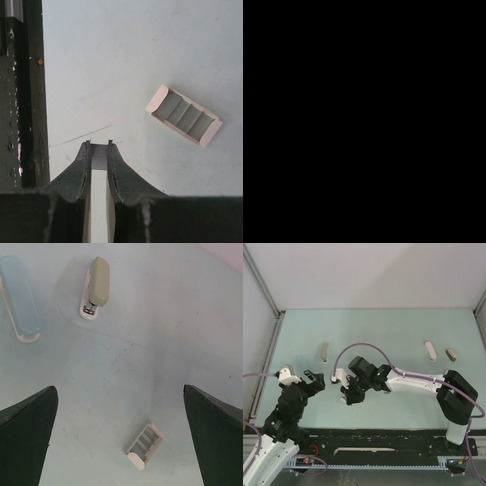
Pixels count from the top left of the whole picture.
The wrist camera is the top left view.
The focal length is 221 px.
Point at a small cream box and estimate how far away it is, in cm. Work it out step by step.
Position in the image: (185, 115)
Edge pixels: (154, 95), (213, 135)
Size in pixels = sqrt((213 - 154)^2 + (135 - 95)^2) = 71 px
Physical size: about 6.5 cm
Distance = focal length * physical size / size in pixels = 221 * 6.5 / 71 = 20.2 cm
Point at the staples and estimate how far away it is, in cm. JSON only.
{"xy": [100, 159], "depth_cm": 11.2}
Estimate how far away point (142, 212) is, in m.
0.032
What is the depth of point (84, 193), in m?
0.071
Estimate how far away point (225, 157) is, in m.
0.212
